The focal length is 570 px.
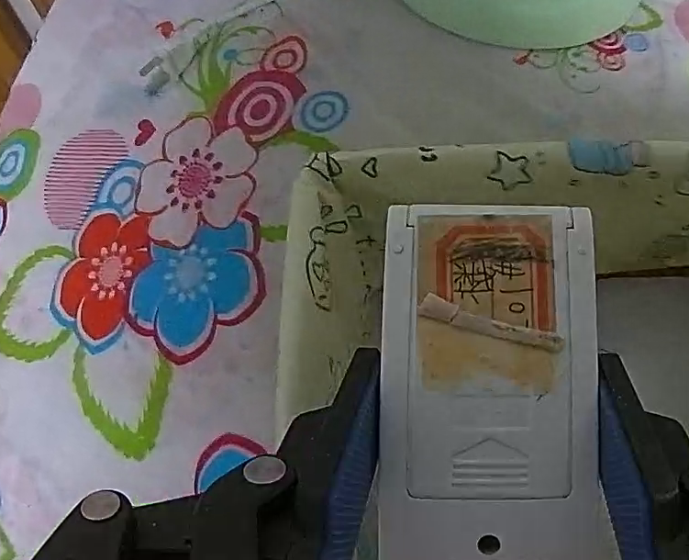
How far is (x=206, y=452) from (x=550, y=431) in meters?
0.180

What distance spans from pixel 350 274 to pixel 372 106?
0.440 feet

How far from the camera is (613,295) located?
0.749ft

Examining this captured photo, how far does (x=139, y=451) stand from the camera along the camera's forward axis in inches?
9.59

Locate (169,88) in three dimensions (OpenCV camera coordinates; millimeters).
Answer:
(-110, -110, 316)

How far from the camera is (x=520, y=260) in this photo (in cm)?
10.9

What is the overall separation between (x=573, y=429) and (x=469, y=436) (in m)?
0.020

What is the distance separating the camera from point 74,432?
0.250m

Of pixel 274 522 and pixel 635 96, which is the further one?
pixel 635 96

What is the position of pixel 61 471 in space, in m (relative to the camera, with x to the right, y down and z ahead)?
(-0.145, 0.095, 0.244)

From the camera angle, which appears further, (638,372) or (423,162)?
(638,372)

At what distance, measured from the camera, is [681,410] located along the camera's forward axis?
20.3cm

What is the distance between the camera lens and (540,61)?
0.289 m

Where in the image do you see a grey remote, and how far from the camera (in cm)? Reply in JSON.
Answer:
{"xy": [486, 457], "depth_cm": 10.1}

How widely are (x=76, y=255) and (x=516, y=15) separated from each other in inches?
11.13

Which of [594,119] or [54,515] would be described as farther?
[594,119]

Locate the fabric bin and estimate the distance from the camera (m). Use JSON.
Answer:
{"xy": [660, 173], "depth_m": 0.155}

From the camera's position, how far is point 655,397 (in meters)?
0.208

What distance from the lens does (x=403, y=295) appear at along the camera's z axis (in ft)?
0.371
